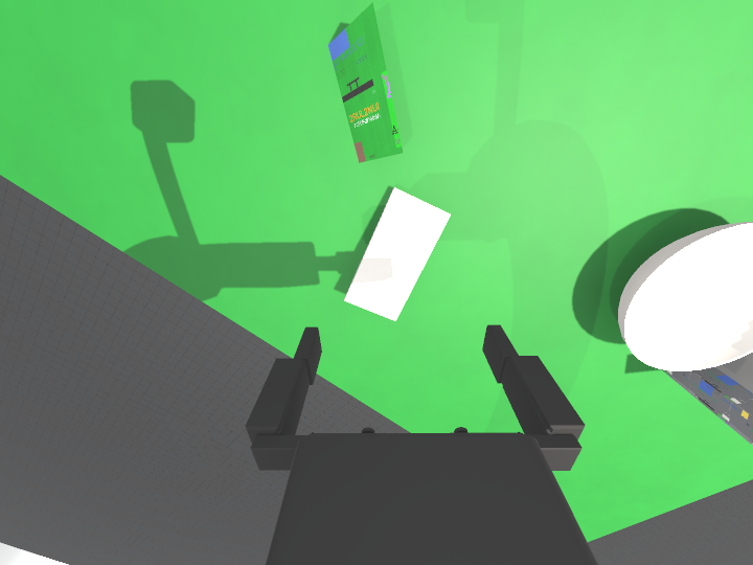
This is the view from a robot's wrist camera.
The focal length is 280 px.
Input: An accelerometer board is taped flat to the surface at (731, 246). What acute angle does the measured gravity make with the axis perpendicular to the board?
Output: Approximately 36°
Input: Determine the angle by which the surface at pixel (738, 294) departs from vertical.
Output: Approximately 49°
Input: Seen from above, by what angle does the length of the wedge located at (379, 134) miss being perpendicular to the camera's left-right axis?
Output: Approximately 19°
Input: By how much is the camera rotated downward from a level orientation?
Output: Approximately 64°
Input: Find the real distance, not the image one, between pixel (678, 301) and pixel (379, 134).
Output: Approximately 0.347 m
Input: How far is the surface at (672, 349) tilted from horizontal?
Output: Approximately 56°
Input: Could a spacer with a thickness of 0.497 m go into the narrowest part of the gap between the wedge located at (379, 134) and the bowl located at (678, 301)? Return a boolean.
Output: False
